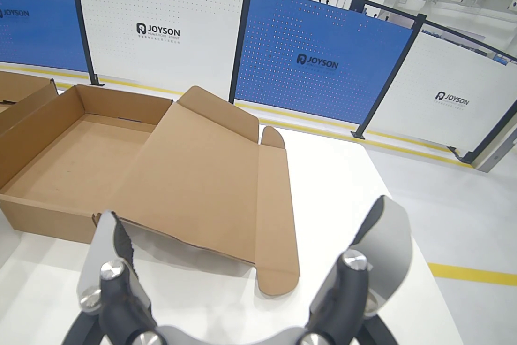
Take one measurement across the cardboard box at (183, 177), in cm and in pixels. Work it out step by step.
True size ≈ 48.1 cm
Edge pixels: (5, 131), (291, 205)
Apparent size = √((291 - 5)² + (205 - 131)²) = 295 px
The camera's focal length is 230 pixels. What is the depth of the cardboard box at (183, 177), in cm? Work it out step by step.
Distance = focal length × true size / apparent size = 230 × 48.1 / 295 = 37.5 cm
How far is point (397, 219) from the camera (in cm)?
8.8
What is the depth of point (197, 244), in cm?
28.0
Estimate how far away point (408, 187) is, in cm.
186.3
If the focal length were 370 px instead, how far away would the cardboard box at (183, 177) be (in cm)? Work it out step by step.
Distance = focal length × true size / apparent size = 370 × 48.1 / 295 = 60.3 cm
